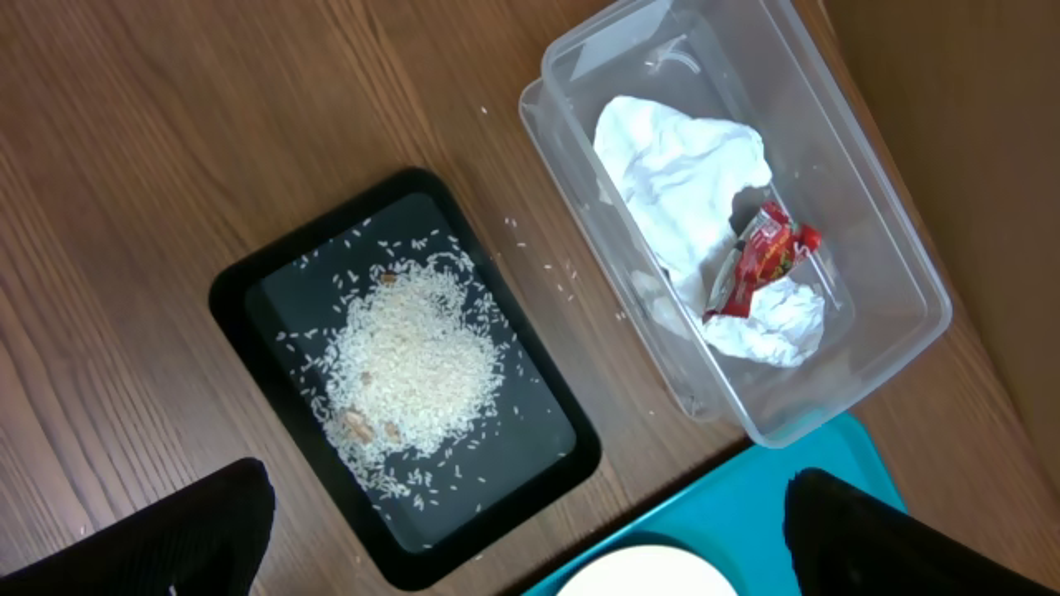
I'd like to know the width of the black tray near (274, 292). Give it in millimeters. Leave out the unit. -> 201
